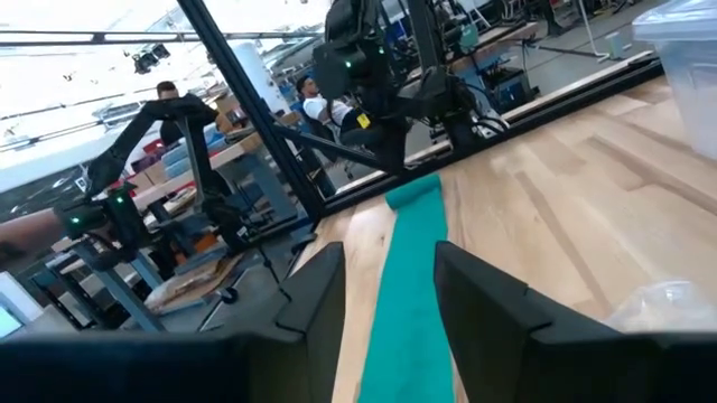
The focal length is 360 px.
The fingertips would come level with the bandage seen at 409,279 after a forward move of 11.4 in.
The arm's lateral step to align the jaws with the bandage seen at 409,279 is 2.1 in right.
